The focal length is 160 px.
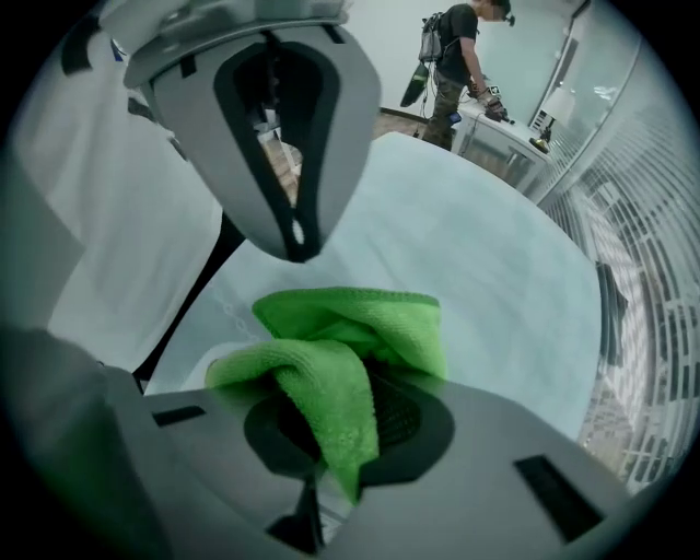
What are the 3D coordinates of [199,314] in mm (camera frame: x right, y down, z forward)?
(-197, 46, 168)

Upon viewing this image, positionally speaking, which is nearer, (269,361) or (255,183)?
(255,183)

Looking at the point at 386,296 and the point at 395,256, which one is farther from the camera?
the point at 395,256

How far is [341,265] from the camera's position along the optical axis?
18.3 centimetres

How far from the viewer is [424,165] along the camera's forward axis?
0.25 meters

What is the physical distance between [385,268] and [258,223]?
146 mm

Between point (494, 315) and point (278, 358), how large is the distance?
212mm

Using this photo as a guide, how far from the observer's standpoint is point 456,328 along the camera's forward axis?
0.15 metres

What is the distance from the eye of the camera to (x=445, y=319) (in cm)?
15.4

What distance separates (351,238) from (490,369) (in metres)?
0.21

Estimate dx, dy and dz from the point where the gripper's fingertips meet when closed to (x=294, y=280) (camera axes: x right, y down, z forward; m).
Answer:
(-0.056, -0.052, 0.072)

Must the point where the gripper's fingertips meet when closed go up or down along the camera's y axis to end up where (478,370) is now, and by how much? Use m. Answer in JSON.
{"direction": "down", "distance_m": 0.039}

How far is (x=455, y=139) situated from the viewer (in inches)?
29.56

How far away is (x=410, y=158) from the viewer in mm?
262

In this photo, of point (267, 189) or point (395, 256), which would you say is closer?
point (267, 189)

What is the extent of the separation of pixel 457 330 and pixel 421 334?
0.320ft

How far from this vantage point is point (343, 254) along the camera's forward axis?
18.7 cm

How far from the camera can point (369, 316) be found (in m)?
0.09

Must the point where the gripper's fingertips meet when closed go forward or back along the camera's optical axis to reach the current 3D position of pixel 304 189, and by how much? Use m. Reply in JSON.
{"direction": "back", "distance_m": 0.056}

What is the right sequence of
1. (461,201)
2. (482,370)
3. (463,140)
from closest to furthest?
(482,370) < (461,201) < (463,140)

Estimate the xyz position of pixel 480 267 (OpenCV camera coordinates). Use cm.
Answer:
(15.8, -1.5, 17.3)

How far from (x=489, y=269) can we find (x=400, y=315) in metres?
0.17

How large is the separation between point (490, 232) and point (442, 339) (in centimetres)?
17.3

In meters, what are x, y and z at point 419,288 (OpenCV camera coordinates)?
(0.071, 0.009, 0.168)

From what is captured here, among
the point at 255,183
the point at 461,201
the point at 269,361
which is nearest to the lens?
the point at 255,183

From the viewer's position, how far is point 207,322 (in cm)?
16.3

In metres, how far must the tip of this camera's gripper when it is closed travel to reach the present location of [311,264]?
0.11
